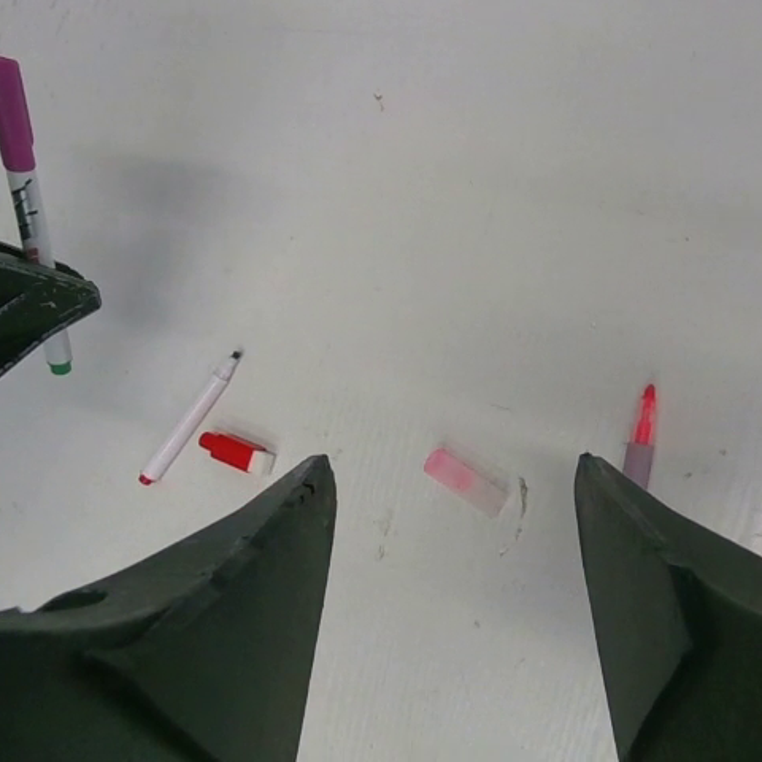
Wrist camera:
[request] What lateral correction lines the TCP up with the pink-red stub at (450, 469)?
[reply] Left: 0.2 inches
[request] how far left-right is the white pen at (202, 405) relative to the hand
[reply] Left: 5.3 inches
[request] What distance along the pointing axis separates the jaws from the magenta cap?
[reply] 6.1 inches
